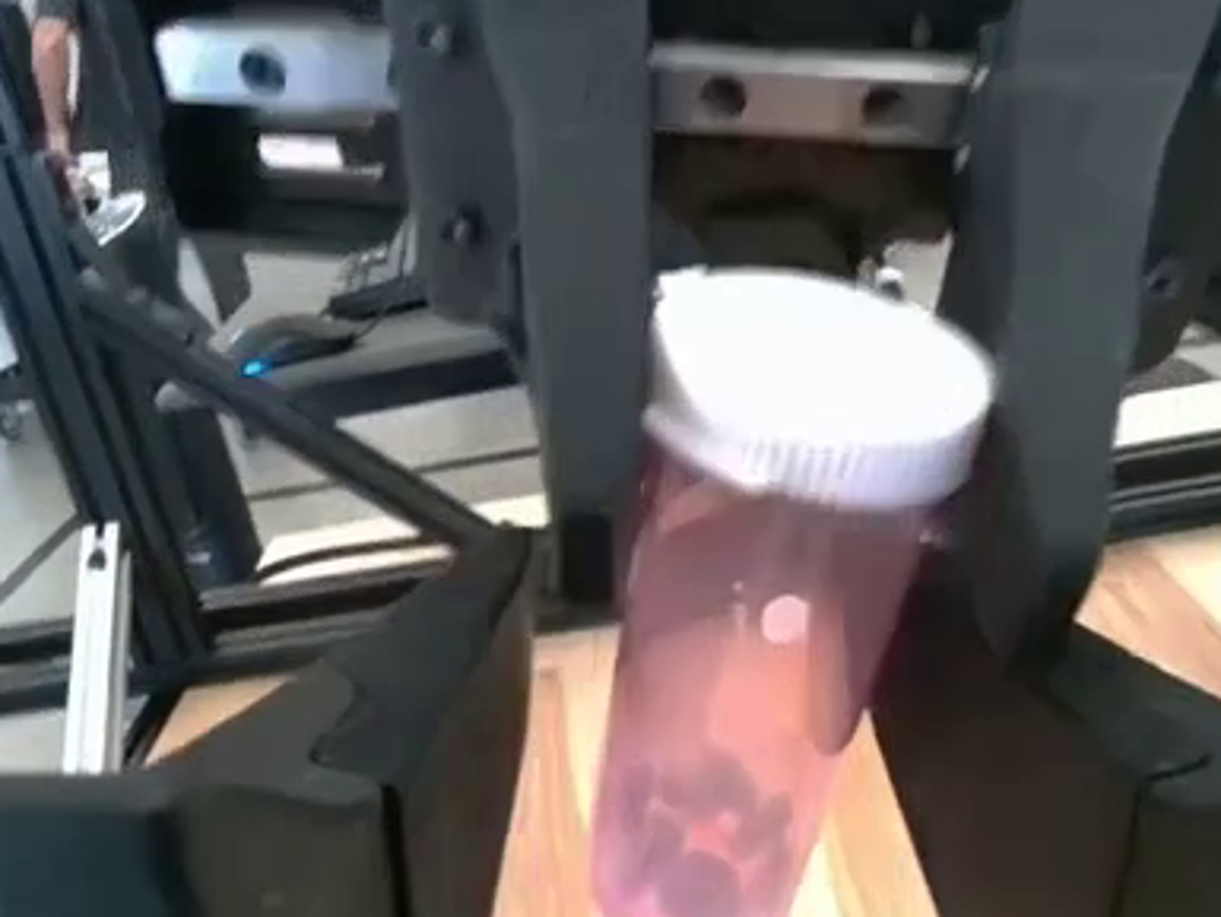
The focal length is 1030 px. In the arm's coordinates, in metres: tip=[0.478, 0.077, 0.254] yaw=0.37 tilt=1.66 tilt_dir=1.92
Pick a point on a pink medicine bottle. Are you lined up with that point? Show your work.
Pink medicine bottle: pixel (819, 401)
Spot straight below the gripper: (703, 570)
Error right in the picture ≈ 0.010 m
Error up in the picture ≈ -0.026 m, after correcting for the viewing angle (in raw pixels, the point is above the landing spot)
Picture right, in the arm's axes = (cos(yaw), sin(yaw)) = (cos(0.37), sin(0.37)) = (0.932, 0.362)
Picture up, in the arm's axes = (-sin(yaw), cos(yaw)) = (-0.362, 0.932)
Move = error right * picture right + error up * picture up = 0.010 * (0.932, 0.362) + (-0.026) * (-0.362, 0.932) = (0.019, -0.021) m
New position = tip + move = (0.478, 0.077) + (0.019, -0.021) = (0.497, 0.056) m
Distance to move = sqrt(0.019^2 + (-0.021)^2) = 0.028 m
Lined up (within 0.02 m)? 0.028 >= 0.02, so no
